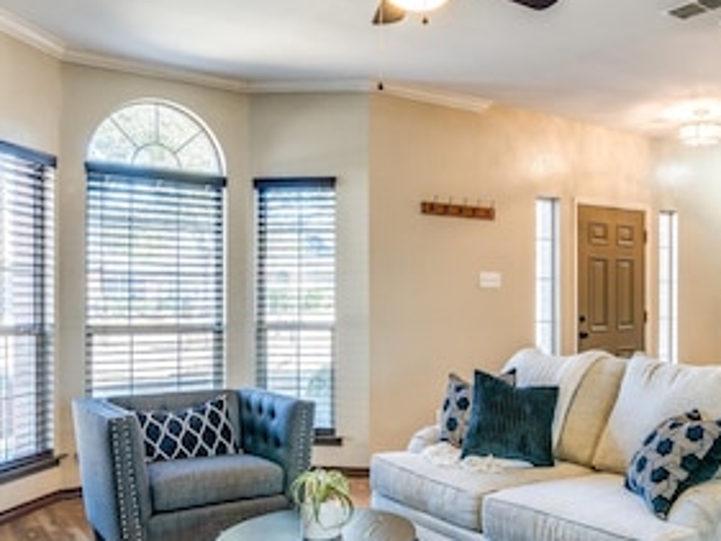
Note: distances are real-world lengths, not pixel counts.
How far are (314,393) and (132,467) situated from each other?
2.33 metres

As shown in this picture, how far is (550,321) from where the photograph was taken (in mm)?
6467

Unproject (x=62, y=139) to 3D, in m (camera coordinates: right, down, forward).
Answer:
(-1.80, -0.80, 5.28)

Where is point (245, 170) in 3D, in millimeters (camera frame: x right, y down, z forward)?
(-780, -707, 5837)

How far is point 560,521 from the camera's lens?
102 inches

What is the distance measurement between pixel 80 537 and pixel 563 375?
8.82 ft

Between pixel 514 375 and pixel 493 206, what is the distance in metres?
2.62

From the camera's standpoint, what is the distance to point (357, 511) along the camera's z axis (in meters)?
2.98

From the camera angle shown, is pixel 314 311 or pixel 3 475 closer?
pixel 3 475

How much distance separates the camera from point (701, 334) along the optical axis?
22.2 feet

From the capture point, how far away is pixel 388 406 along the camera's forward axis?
5.63 meters

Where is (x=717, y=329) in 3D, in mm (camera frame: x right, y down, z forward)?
(3314, 547, 6684)

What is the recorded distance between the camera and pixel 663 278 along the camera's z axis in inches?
275

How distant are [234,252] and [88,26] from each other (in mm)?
1718

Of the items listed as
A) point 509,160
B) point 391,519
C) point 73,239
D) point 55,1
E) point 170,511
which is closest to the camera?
point 391,519

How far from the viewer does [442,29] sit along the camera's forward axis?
447 cm

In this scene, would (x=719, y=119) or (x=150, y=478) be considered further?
(x=719, y=119)

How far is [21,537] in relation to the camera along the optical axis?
14.4 ft

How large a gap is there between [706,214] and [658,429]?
4519 millimetres

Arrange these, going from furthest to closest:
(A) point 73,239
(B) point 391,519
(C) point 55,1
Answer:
(A) point 73,239
(C) point 55,1
(B) point 391,519

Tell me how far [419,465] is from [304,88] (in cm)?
323

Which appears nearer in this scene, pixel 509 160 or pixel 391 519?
pixel 391 519

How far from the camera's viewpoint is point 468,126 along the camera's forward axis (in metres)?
6.11
